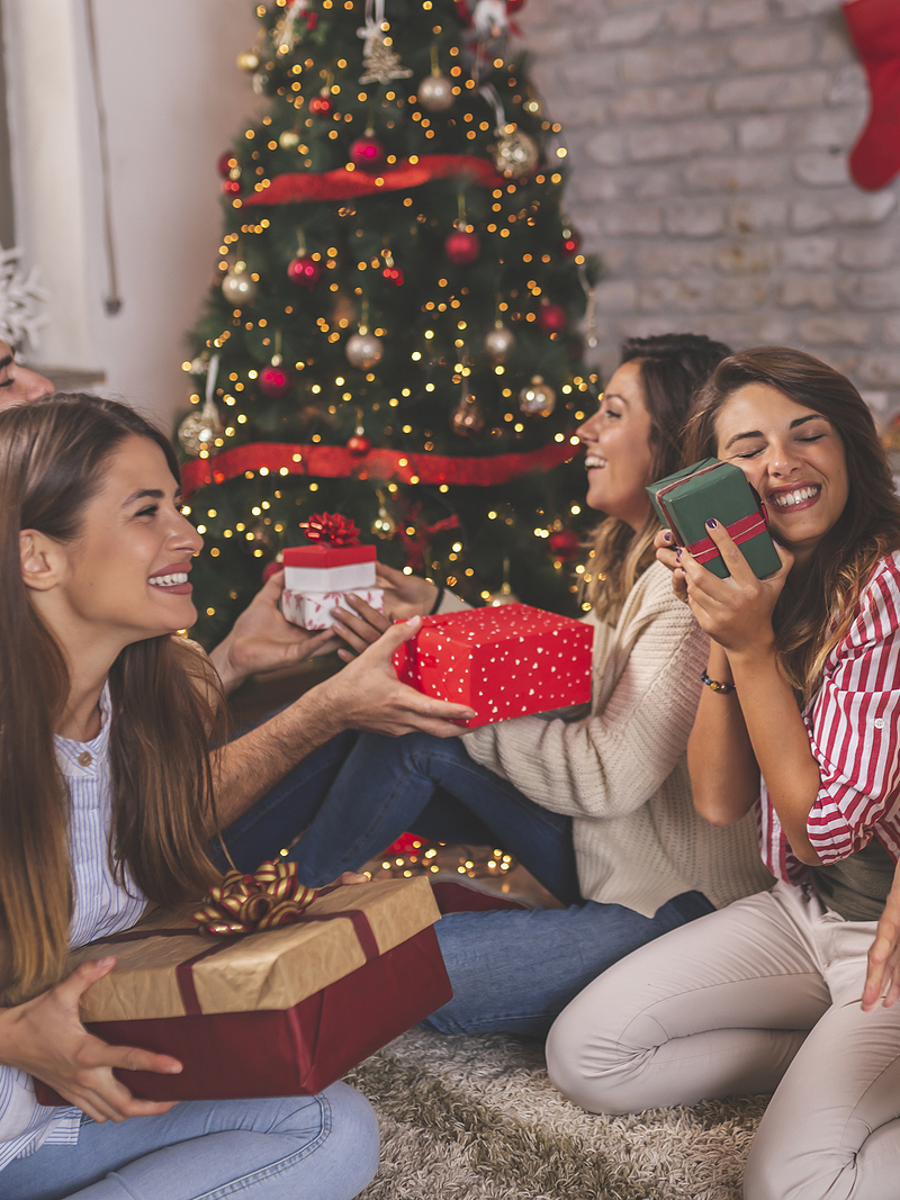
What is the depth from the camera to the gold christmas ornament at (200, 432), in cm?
332.0
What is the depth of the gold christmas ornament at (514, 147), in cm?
325.2
